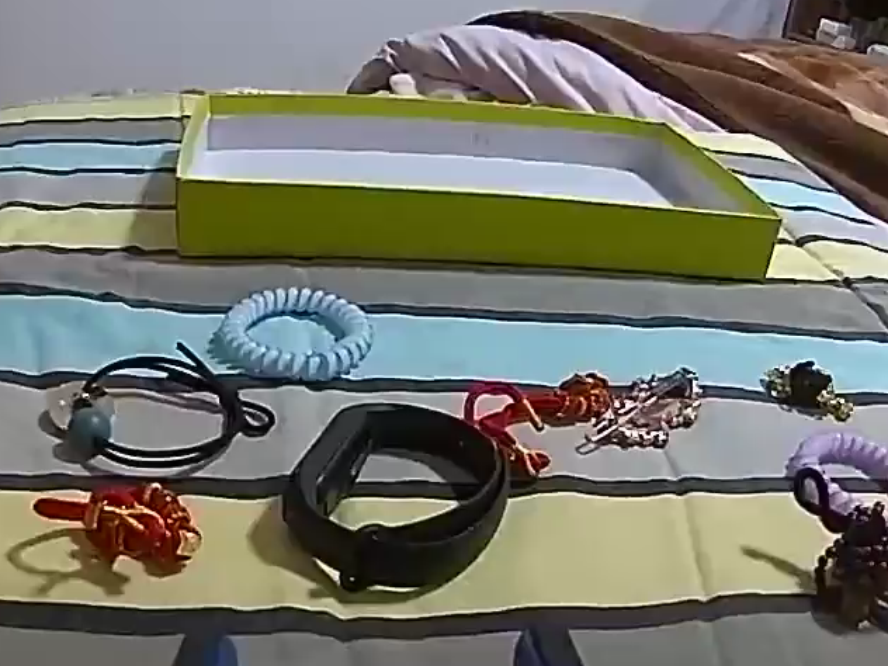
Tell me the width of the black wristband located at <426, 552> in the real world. About 2.1 inches
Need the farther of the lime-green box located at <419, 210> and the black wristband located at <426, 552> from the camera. The lime-green box
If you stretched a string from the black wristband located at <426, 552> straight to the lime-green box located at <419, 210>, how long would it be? About 7.2 inches
